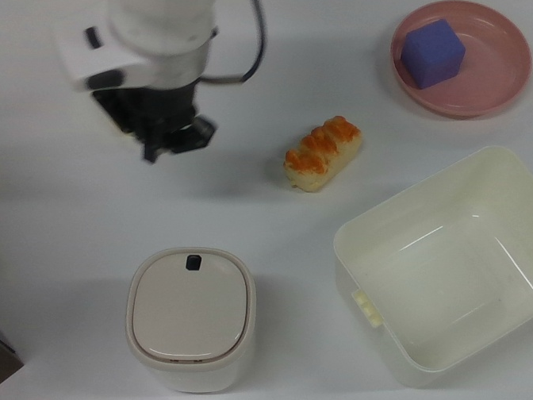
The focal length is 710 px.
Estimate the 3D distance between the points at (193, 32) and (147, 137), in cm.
20.7
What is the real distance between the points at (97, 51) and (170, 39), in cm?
6.5
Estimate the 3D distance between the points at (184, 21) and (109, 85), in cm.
9.5
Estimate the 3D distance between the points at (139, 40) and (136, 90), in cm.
7.7
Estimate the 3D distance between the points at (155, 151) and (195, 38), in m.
0.22
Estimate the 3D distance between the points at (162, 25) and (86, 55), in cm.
7.8
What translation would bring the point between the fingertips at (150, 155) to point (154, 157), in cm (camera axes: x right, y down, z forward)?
0.7, 0.4, -1.2
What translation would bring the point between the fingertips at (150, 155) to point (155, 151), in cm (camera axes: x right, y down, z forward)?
1.0, -0.1, -2.4
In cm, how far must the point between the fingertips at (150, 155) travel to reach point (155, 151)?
2.6
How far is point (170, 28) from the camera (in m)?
0.55
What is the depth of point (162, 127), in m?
0.70
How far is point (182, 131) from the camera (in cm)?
74.2
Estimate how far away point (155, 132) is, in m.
0.72
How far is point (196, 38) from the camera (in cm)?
57.3
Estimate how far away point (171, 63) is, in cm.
58.4
